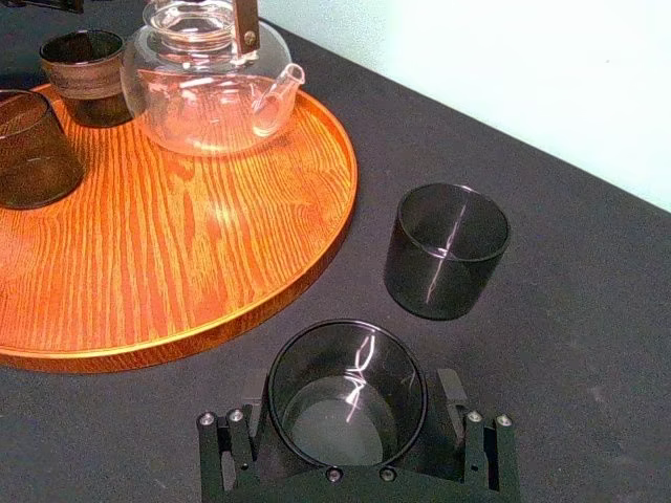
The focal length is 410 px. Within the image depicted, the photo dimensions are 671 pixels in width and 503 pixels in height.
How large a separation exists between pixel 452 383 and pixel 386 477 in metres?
0.058

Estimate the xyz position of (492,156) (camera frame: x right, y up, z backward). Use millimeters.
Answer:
(139, 91, -371)

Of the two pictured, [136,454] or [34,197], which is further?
[34,197]

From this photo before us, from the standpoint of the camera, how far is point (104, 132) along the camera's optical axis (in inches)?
14.43

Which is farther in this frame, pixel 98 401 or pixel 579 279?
pixel 579 279

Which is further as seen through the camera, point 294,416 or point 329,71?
point 329,71

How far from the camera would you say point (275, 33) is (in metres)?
0.343

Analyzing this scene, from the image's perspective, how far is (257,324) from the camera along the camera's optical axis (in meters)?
0.248

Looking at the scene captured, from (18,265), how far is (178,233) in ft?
0.330

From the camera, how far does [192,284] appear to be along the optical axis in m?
0.263

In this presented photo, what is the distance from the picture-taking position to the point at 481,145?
38.1 cm

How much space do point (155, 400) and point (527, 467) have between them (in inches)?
7.62

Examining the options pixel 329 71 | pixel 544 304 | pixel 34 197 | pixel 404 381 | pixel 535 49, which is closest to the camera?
pixel 404 381

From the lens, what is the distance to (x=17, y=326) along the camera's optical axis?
236mm

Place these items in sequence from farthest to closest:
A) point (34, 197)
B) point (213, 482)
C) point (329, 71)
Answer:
point (329, 71)
point (34, 197)
point (213, 482)

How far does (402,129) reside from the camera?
393 millimetres

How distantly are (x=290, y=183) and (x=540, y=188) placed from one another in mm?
208

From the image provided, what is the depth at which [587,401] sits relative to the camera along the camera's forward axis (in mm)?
227

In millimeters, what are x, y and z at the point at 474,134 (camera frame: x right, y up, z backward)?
(130, 118, -392)

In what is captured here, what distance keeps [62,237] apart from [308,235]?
0.557ft

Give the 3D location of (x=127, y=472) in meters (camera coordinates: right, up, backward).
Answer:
(-0.100, -0.102, -0.194)

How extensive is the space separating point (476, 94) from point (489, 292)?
0.233 metres

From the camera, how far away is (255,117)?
0.318 meters
